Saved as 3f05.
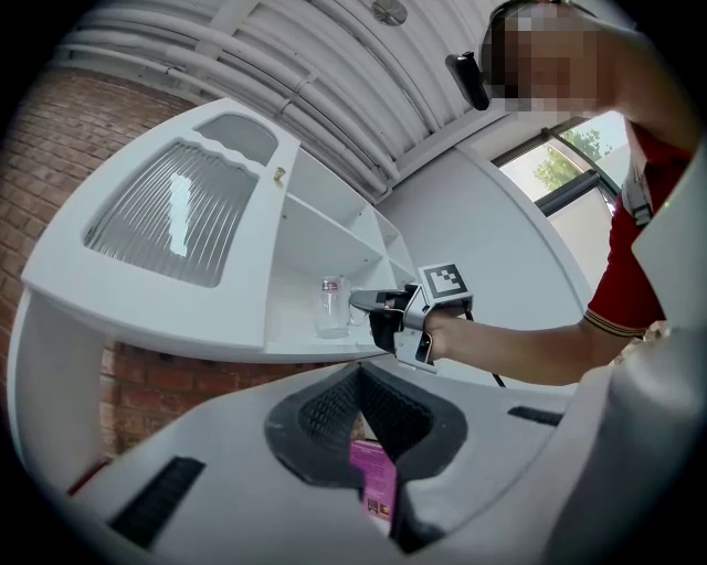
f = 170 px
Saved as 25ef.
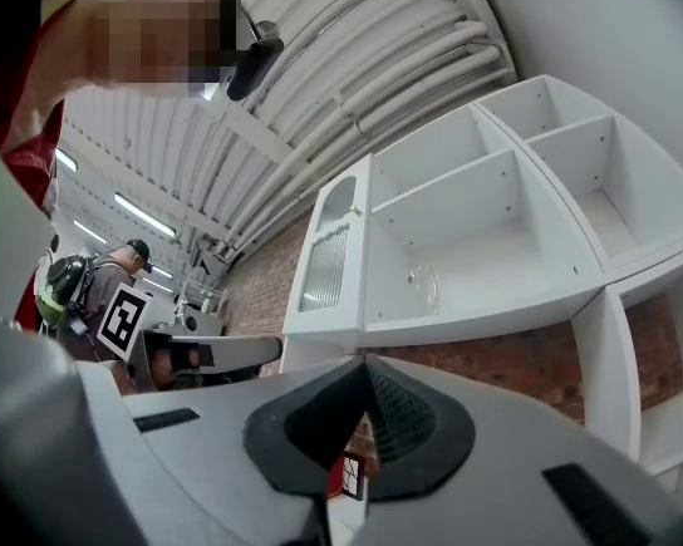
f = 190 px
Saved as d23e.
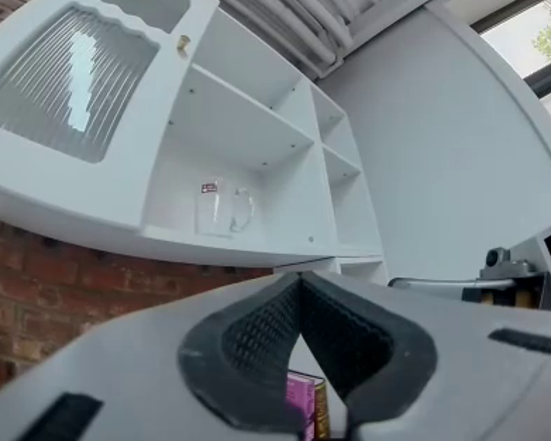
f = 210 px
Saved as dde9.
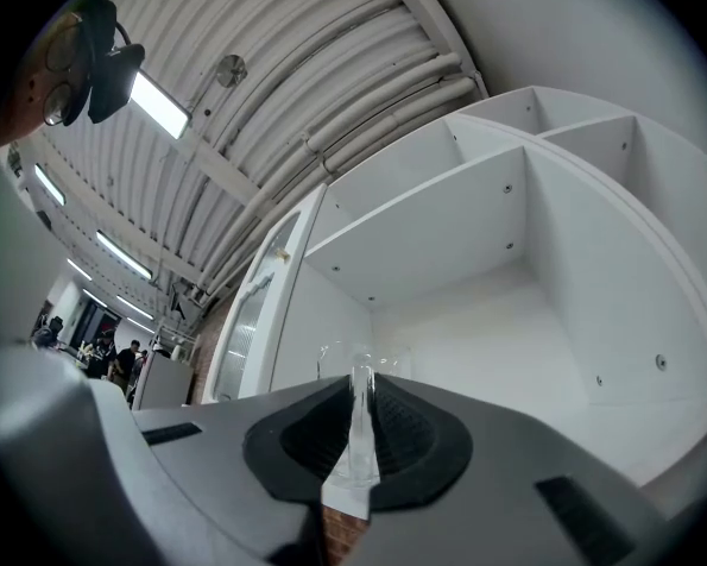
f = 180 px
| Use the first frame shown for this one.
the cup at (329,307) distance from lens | 11 in. |
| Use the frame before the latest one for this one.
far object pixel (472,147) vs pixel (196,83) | Pixel (472,147). |
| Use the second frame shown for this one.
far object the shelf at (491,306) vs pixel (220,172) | Pixel (220,172). |
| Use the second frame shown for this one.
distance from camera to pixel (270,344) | 7 in. |
